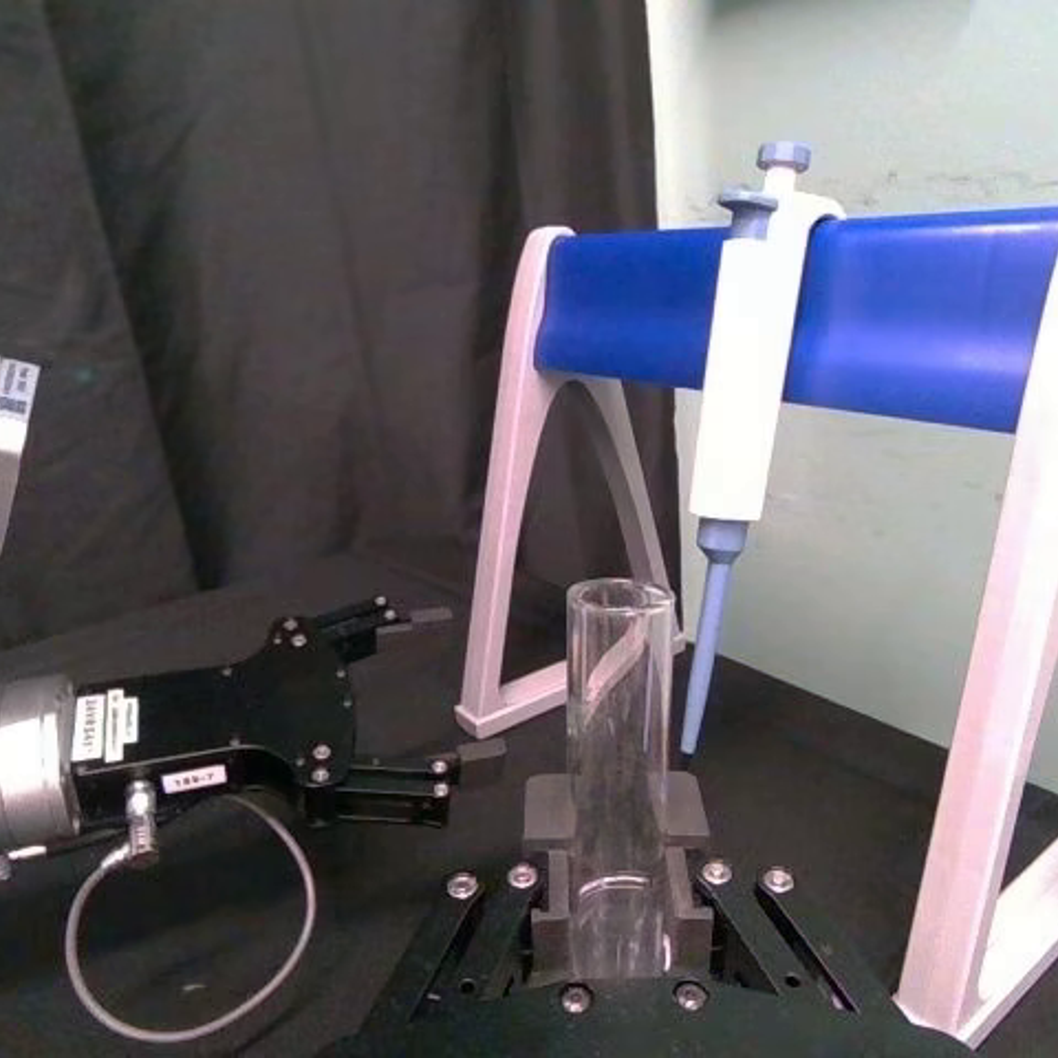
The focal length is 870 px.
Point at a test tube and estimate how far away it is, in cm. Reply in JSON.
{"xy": [618, 618], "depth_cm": 13.7}
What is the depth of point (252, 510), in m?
0.75
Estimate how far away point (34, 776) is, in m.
0.28
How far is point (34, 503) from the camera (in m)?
0.64
